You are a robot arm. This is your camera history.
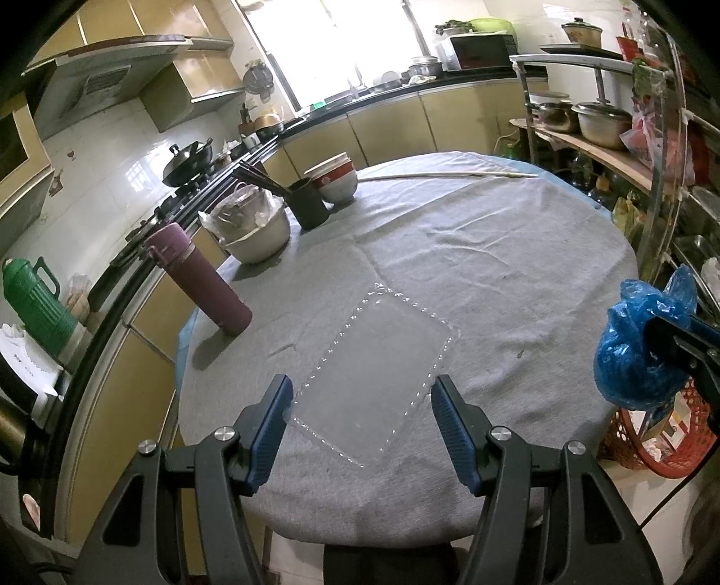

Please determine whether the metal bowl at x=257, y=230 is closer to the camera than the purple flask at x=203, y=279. no
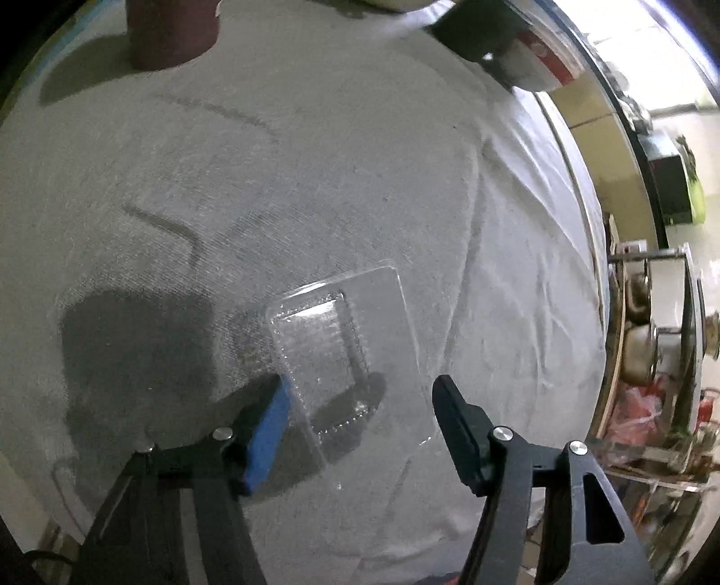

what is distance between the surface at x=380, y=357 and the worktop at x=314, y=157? about 4.4 inches
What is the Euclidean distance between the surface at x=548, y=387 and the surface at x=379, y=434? about 8.3 inches
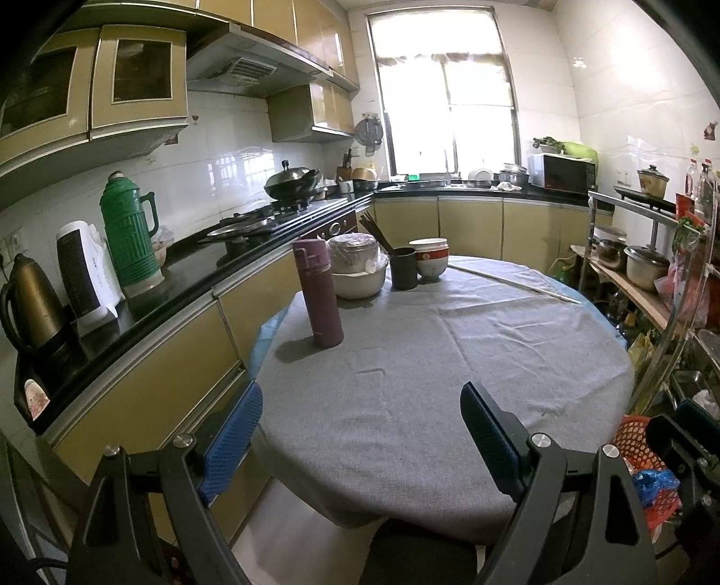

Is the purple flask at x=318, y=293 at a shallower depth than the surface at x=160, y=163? yes
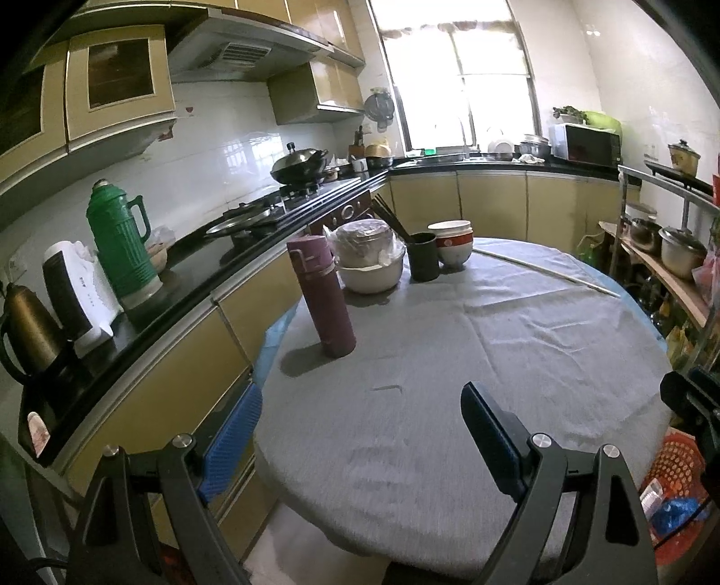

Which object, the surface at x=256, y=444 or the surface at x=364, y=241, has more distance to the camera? the surface at x=364, y=241
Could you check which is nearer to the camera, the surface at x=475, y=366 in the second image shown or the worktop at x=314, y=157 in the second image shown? the worktop at x=314, y=157 in the second image shown
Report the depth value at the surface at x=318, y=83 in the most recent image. about 47.3 inches
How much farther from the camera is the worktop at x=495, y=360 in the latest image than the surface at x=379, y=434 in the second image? 10.3 inches
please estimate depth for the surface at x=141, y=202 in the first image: about 38.9 inches
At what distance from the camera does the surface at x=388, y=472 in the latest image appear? about 11.7 inches
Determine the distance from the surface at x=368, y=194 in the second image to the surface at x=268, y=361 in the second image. about 4.0 inches
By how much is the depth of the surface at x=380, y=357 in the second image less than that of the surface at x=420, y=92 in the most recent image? 58.2 inches
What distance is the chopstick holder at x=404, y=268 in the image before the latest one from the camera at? about 29.1 inches
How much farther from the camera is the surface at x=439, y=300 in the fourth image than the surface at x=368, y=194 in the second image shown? 17.3 inches
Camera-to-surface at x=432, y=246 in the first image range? about 16.1 inches
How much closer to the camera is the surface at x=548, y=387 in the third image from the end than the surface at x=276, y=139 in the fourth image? 46.3 inches
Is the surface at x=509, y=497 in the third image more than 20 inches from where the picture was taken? no
